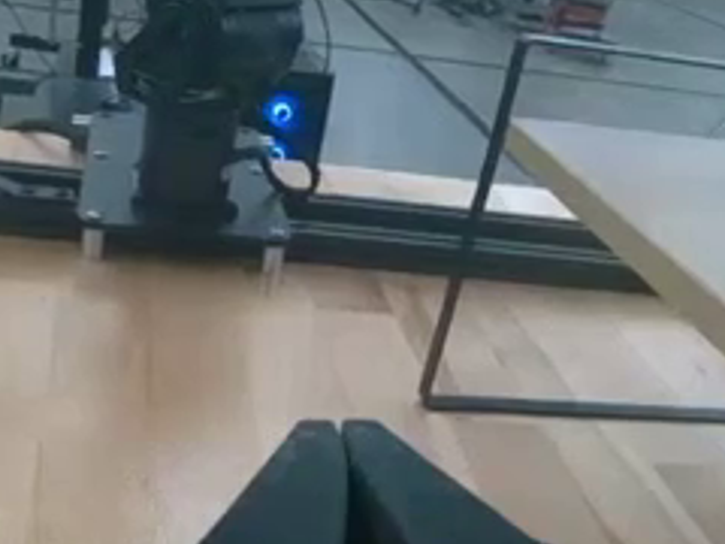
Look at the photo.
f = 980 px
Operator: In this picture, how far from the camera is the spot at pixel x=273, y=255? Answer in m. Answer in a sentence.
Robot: The camera is 0.581m from the spot at pixel x=273, y=255.
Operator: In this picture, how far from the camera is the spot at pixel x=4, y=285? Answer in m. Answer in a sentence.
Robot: The camera is 0.504m from the spot at pixel x=4, y=285.
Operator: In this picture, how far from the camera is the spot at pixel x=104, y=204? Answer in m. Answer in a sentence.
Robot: The camera is 0.563m from the spot at pixel x=104, y=204.
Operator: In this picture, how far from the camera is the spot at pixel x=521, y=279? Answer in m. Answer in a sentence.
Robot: The camera is 0.647m from the spot at pixel x=521, y=279.
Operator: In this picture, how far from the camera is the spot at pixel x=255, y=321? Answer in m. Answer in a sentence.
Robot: The camera is 0.526m from the spot at pixel x=255, y=321.
